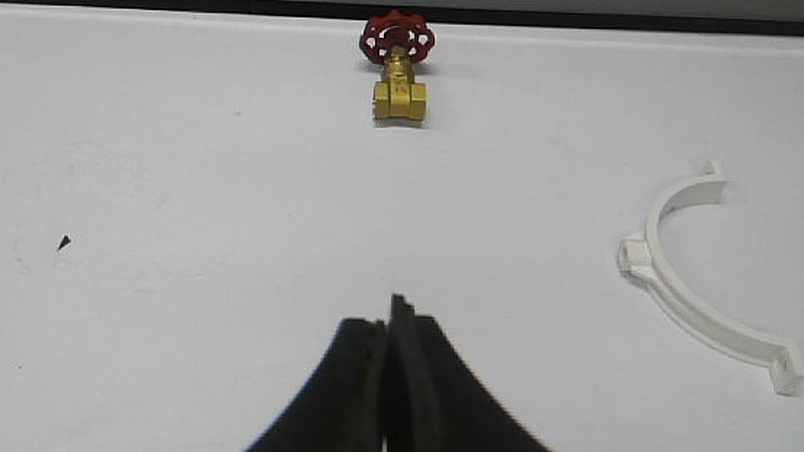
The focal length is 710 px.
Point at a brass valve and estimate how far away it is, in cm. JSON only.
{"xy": [399, 39], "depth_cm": 49.2}
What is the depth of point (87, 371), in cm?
33.9
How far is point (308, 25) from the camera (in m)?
0.545
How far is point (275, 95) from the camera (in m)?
0.487
